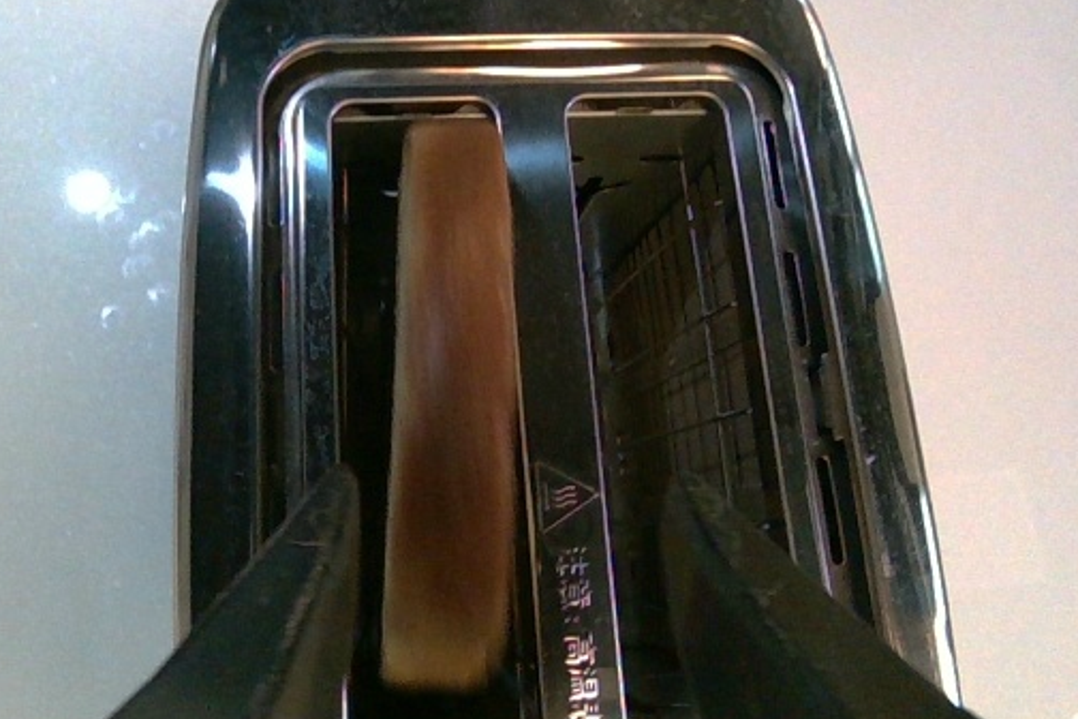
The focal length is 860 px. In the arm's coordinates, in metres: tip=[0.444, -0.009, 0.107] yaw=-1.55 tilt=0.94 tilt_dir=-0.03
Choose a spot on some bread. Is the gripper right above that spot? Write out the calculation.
Bread: at (450, 405)
Where the gripper would land: (467, 557)
Error right in the image ≈ -0.003 m
Error up in the image ≈ 0.027 m
Image right, in the arm's axes = (cos(yaw), sin(yaw)) = (cos(-1.55), sin(-1.55)) = (0.021, -1.000)
Image up, in the arm's axes = (-sin(yaw), cos(yaw)) = (1.000, 0.021)
Move = error right × image right + error up × image up = -0.003 × (0.021, -1.000) + 0.027 × (1.000, 0.021) = (0.027, 0.004) m
New position = tip + move = (0.444, -0.009) + (0.027, 0.004) = (0.471, -0.005) m
Distance to move = √(0.027² + 0.004²) = 0.027 m
Lined up (within 0.02 m)? 0.027 ≥ 0.02, so no
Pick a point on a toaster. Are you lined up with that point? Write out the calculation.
Toaster: at (249, 84)
Where the gripper would land: (467, 557)
Error right in the image ≈ -0.049 m
Error up in the image ≈ 0.102 m
Image right, in the arm's axes = (cos(yaw), sin(yaw)) = (cos(-1.55), sin(-1.55)) = (0.021, -1.000)
Image up, in the arm's axes = (-sin(yaw), cos(yaw)) = (1.000, 0.021)
Move = error right × image right + error up × image up = -0.049 × (0.021, -1.000) + 0.102 × (1.000, 0.021) = (0.101, 0.051) m
New position = tip + move = (0.444, -0.009) + (0.101, 0.051) = (0.545, 0.042) m
Distance to move = √(0.101² + 0.051²) = 0.113 m
Lined up (within 0.02 m)? 0.113 ≥ 0.02, so no
